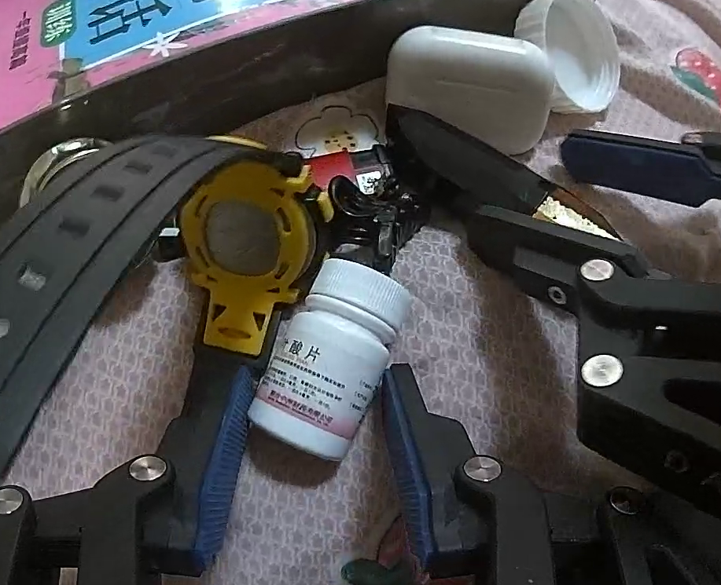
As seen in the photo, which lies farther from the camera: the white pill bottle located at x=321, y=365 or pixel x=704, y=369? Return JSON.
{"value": "white pill bottle located at x=321, y=365"}
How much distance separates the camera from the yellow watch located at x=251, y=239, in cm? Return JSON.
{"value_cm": 12.6}
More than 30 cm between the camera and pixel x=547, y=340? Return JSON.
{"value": false}
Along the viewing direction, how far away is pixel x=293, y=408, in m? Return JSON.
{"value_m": 0.104}
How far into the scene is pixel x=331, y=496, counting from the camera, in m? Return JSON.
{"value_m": 0.118}
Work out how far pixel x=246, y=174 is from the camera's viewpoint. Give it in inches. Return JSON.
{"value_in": 4.6}
